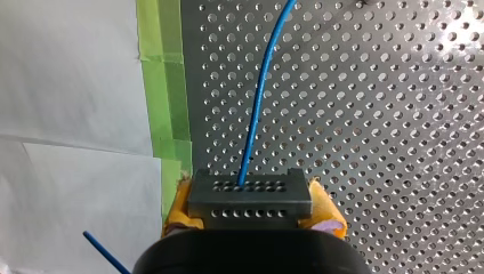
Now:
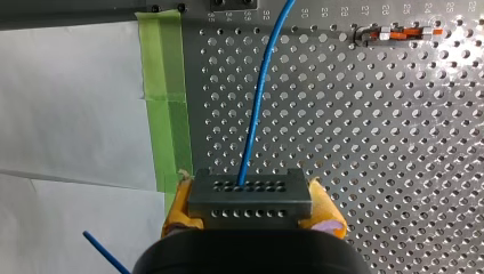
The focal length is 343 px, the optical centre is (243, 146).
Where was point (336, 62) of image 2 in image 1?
[342, 21]
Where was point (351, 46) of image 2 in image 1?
[358, 4]
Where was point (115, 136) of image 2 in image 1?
[109, 98]
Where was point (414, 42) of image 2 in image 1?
[425, 1]
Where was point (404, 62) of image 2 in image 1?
[413, 22]
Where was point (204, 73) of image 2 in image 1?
[203, 32]
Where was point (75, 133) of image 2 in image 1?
[68, 94]
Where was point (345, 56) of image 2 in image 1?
[351, 15]
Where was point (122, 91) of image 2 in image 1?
[116, 50]
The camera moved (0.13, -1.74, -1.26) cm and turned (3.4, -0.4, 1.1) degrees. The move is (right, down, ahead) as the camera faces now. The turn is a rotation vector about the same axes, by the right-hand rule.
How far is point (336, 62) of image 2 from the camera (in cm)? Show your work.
Same point in image 1: (342, 21)
Lens distortion: small
With the camera's turn undone = (342, 21) rotated by (-3.4, 0.4, -1.1) degrees = (340, 42)
Parallax in y = 42 − 62 = -20 px
Pixels from centre = 42 − 146 = -104 px
Depth = (focal length × move down − pixels from centre × move ahead) / parallax = (343 × (-1.74) − (-104) × (-1.26)) / (-20) = (-596.82 − 131.04) / (-20) = -727.86 / (-20) = 36.4 cm
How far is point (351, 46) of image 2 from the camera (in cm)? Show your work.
Same point in image 1: (358, 4)
Lens distortion: small
With the camera's turn undone = (358, 4) rotated by (-3.4, 0.4, -1.1) degrees = (356, 25)
Parallax in y = 25 − 46 = -21 px
Pixels from centre = 25 − 146 = -121 px
Depth = (focal length × move down − pixels from centre × move ahead) / parallax = (343 × (-1.74) − (-121) × (-1.26)) / (-21) = (-596.82 − 152.46) / (-21) = -749.28 / (-21) = 35.7 cm
